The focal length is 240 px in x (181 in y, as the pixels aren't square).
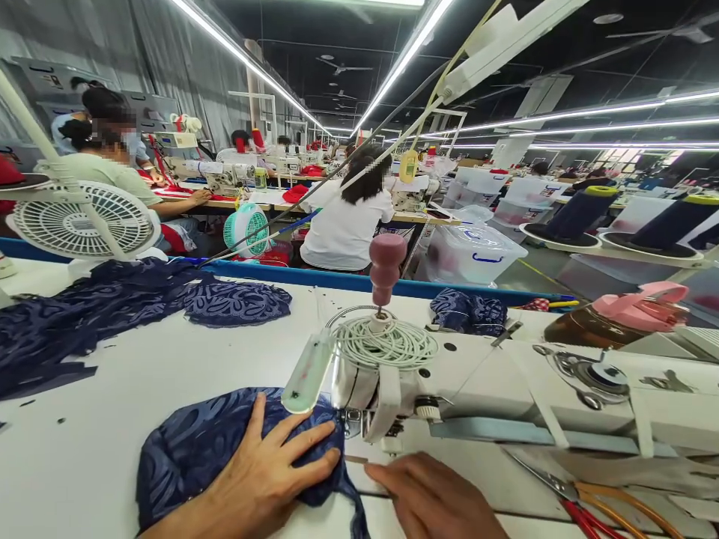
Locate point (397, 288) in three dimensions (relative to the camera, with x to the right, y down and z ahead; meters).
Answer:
(0.104, 0.071, 0.682)

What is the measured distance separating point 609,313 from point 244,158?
174.6 centimetres

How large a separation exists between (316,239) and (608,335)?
93.6cm

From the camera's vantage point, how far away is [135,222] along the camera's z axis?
18.27 inches

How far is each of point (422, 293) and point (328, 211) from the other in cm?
60.1

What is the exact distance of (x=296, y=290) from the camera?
559mm

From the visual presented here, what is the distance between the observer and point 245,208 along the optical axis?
1.025 meters

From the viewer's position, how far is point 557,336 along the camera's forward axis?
22.06 inches

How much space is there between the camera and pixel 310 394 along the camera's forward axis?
18.1 centimetres

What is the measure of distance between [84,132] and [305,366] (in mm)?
1515

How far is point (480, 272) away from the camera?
1.542 m

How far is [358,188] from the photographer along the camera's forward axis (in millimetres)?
920

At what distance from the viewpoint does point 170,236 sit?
119.9 cm

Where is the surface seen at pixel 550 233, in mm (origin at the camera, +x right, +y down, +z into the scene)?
(342, -87, 472)

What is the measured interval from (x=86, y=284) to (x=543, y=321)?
109.1 cm

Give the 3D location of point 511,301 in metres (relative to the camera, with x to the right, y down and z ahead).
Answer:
(0.451, 0.128, 0.768)

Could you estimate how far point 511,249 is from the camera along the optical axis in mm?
1444

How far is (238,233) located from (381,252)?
1.022 metres
